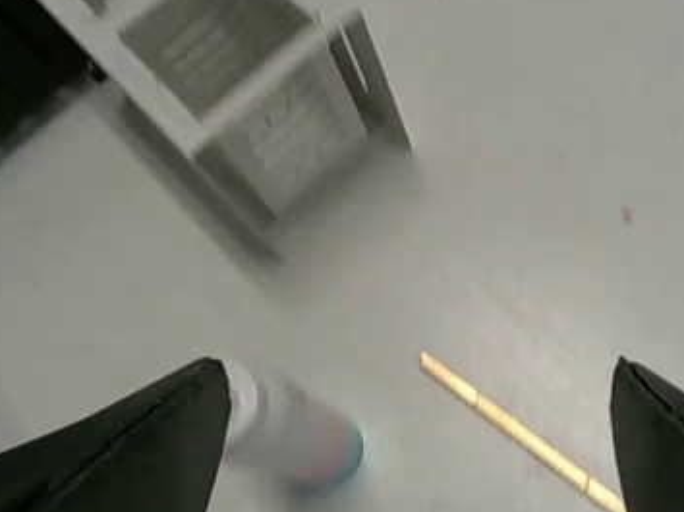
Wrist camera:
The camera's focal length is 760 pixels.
Seen from the camera, the spot at <319, 176> lies at a depth of 46.1 centimeters.
Seen from the camera, the spot at <449, 312> lies at a depth of 43.4 centimeters.
Seen from the camera, the spot at <47, 76> lies at a depth of 54.4 centimeters.
Seen from the camera, the spot at <261, 118> lies at a depth of 38.8 centimeters.
Seen from the camera, the spot at <335, 337> lies at a depth of 44.9 centimeters.
